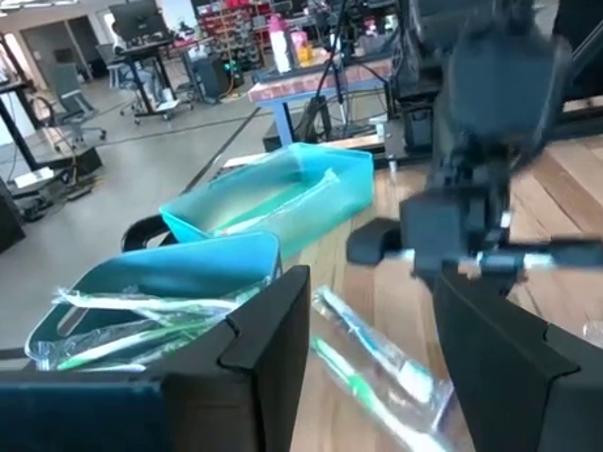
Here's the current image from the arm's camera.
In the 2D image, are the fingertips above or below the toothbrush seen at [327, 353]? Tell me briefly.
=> The fingertips appear above the toothbrush seen at [327, 353] in the 2D image.
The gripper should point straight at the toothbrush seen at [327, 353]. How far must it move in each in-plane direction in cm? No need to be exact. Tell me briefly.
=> It needs 2 cm to the left and 18 cm down.
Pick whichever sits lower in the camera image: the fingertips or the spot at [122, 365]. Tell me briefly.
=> The spot at [122, 365] is lower in the camera image.
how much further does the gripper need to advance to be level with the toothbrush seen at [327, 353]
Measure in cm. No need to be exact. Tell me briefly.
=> 21 cm or so.
